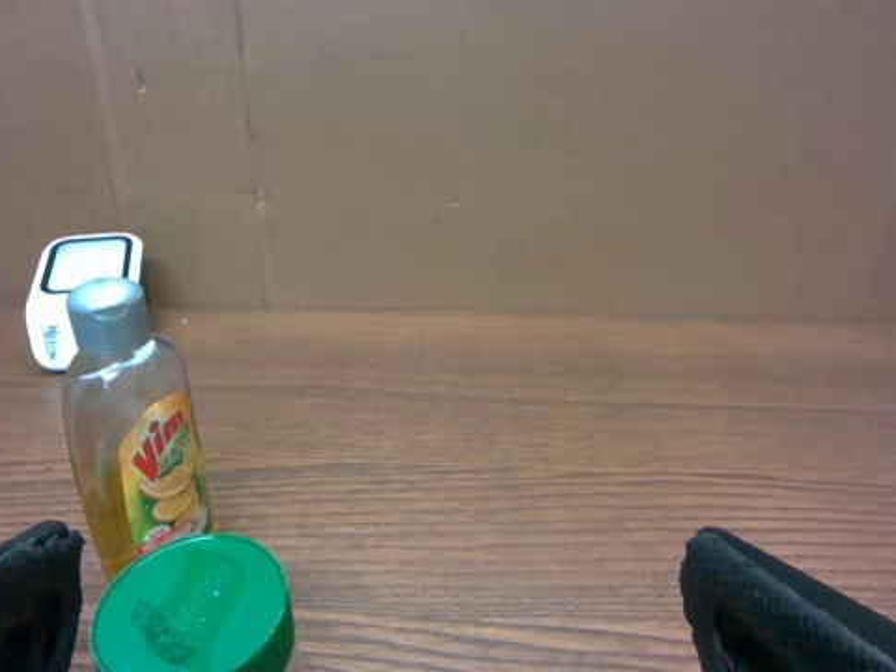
In this image, the closer of the silver cap at (107,301) and the green ribbed lid to the gripper's fingertips is the green ribbed lid.
In image coordinates, the bottle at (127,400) lies on the following side of the gripper: left.
Considering only the image's vertical axis, the way the green ribbed lid lies from the bottle is down.
